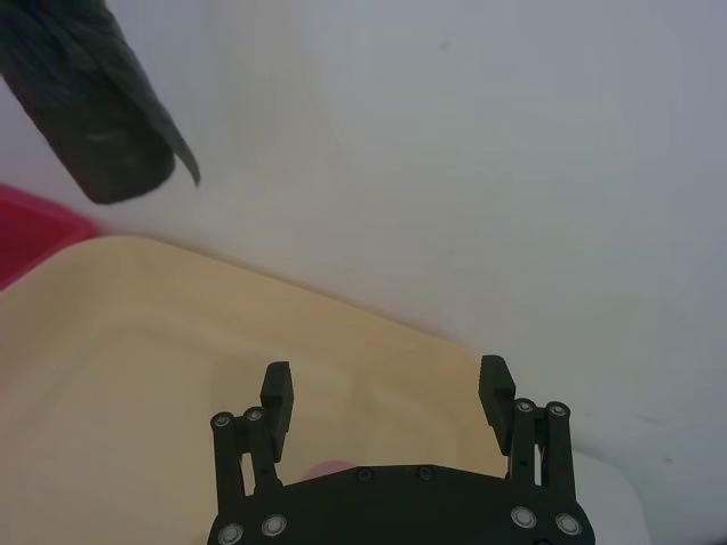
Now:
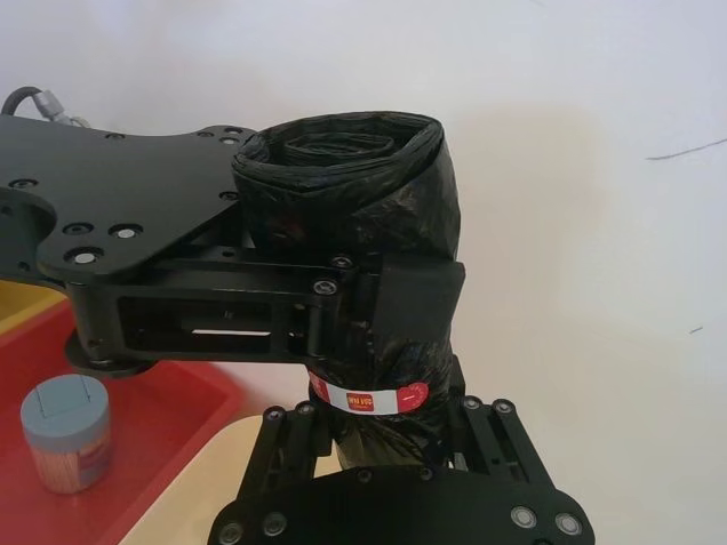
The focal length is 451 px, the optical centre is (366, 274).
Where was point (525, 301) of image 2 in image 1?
[312, 46]
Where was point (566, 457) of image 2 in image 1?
[392, 213]
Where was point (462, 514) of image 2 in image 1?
on the gripper
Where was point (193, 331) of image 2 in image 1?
on the gripper
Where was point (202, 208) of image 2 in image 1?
out of view
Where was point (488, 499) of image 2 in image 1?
on the gripper
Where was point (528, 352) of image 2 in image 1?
[331, 105]
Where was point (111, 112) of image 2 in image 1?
out of view
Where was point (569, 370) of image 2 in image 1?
[369, 115]
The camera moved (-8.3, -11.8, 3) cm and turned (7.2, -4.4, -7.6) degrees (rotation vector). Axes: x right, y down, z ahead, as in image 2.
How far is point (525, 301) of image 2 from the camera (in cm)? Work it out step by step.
Match in image 1: (312, 46)
Lens distortion: small
With the camera's turn undone = (312, 46) rotated by (-7.2, 4.4, 7.6) degrees = (374, 111)
Parallax in y = 111 - 301 = -190 px
Pixels from centre = 111 - 274 = -163 px
Depth = (focal length * move down - pixels from centre * move ahead) / parallax = (451 * (-11.8) - (-163) * 3) / (-190) = (-5321.8 - (-489)) / (-190) = -4832.8 / (-190) = 25.4 cm
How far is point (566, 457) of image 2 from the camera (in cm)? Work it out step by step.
Match in image 1: (392, 213)
Lens distortion: small
With the camera's turn undone = (392, 213) rotated by (-7.2, 4.4, 7.6) degrees = (431, 276)
Parallax in y = 276 - 457 = -181 px
Pixels from centre = 276 - 274 = 2 px
Depth = (focal length * move down - pixels from centre * move ahead) / parallax = (451 * (-11.8) - 2 * 3) / (-181) = (-5321.8 - 6) / (-181) = -5327.8 / (-181) = 29.4 cm
